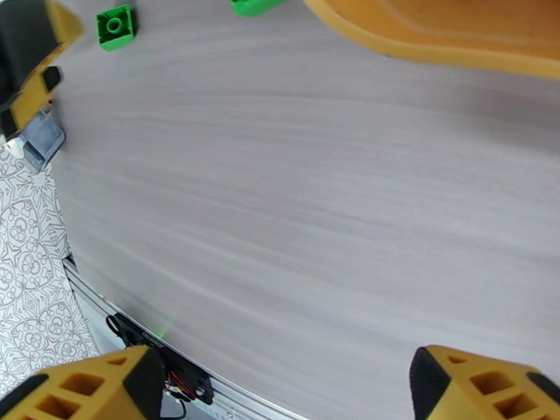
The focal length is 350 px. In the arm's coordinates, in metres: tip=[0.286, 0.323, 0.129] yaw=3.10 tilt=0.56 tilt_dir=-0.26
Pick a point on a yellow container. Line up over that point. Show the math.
Yellow container: pixel (457, 31)
Spot straight below the gripper: (405, 224)
Offset right in the picture ≈ 0.022 m
Offset up in the picture ≈ 0.104 m
Picture right, in the arm's axes = (cos(yaw), sin(yaw)) = (cos(3.10), sin(3.10)) = (-0.999, 0.042)
Picture up, in the arm's axes = (-sin(yaw), cos(yaw)) = (-0.042, -0.999)
Move = offset right * picture right + offset up * picture up = 0.022 * (-0.999, 0.042) + 0.104 * (-0.042, -0.999) = (-0.026, -0.103) m
Target = tip + move = (0.286, 0.323) + (-0.026, -0.103) = (0.260, 0.220) m
Distance to move = sqrt((-0.026)^2 + (-0.103)^2) = 0.106 m
Lined up already (within 0.02 m)? 0.106 >= 0.02, so no
